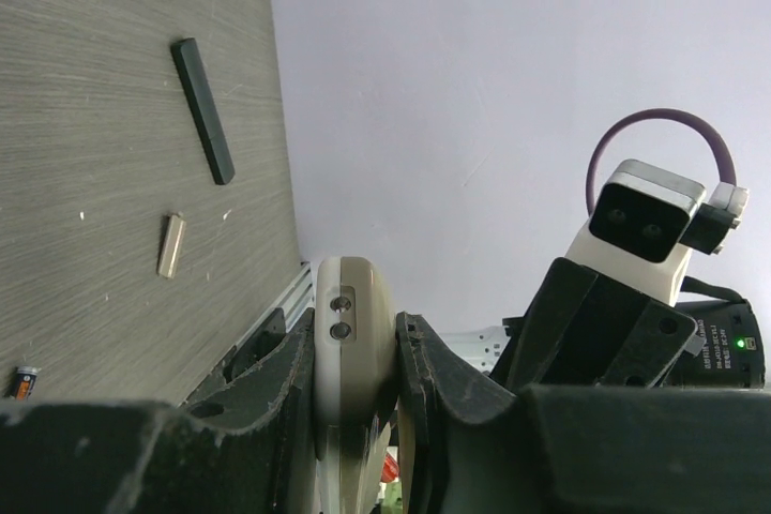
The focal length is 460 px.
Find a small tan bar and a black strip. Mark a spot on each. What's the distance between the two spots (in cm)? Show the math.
Small tan bar: at (172, 246), depth ≈ 42.3 cm
Black strip: at (203, 110), depth ≈ 48.0 cm
Gap across the image ≈ 14.3 cm
Depth gap = 48.0 − 42.3 = 5.7 cm
Total distance = √(gap across the image² + depth gap²) = √(14.3² + 5.7²) = 15.4 cm
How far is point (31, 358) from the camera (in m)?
0.270
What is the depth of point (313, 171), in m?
0.842
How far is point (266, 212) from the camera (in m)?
0.685
